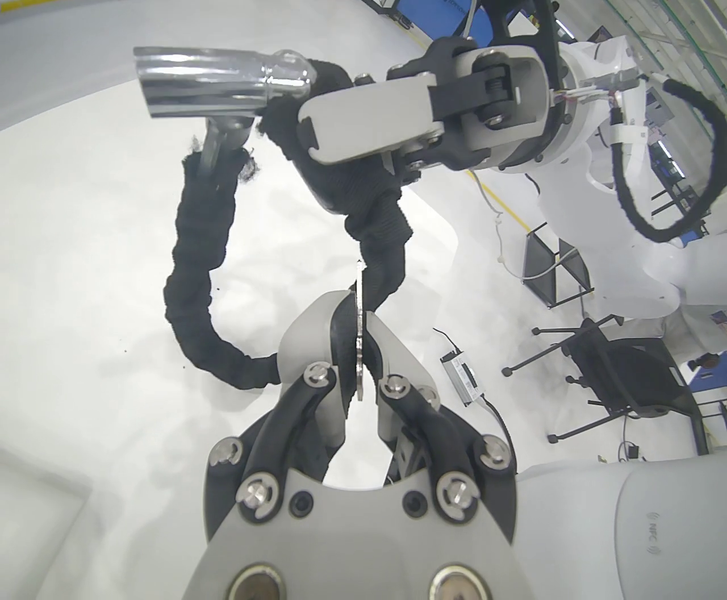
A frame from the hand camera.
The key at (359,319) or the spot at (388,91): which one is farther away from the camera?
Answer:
The key at (359,319) is the farther one.
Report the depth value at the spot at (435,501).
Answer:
0.058 meters.
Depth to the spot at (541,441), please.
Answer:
1.583 meters or so.
